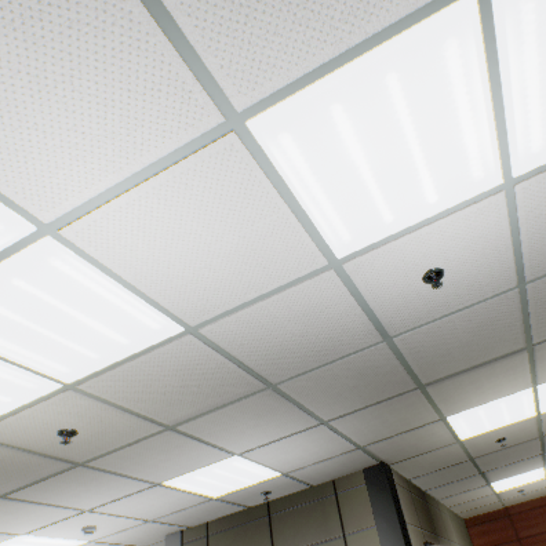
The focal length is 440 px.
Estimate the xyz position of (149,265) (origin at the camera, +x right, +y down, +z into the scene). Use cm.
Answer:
(-61, -3, 236)

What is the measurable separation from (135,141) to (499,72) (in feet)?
4.90

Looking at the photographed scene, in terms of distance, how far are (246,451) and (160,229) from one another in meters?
3.05

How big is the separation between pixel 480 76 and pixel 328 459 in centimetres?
439

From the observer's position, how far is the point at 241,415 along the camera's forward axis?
379cm

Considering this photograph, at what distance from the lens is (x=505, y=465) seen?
644cm

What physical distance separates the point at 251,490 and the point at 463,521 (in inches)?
273

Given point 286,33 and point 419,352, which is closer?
point 286,33

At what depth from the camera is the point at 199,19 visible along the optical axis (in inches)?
61.6

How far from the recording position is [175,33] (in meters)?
1.60

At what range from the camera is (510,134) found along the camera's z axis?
6.50 ft

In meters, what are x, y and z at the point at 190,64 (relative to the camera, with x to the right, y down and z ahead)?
(-0.27, -0.73, 1.68)

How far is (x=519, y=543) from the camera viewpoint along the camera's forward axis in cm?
871

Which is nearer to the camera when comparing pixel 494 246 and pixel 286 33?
pixel 286 33

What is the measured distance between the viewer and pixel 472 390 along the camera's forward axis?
407 centimetres

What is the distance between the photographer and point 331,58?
1.68m

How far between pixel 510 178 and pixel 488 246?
18.9 inches

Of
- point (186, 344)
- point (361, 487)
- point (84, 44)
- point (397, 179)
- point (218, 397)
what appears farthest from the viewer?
point (361, 487)

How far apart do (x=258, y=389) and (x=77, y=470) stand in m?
2.03

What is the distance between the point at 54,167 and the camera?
191 centimetres

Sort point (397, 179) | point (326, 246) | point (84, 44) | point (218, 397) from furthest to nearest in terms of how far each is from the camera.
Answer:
point (218, 397)
point (326, 246)
point (397, 179)
point (84, 44)

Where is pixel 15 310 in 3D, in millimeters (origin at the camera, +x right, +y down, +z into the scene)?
(-1333, 215, 2503)

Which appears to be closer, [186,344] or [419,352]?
[186,344]
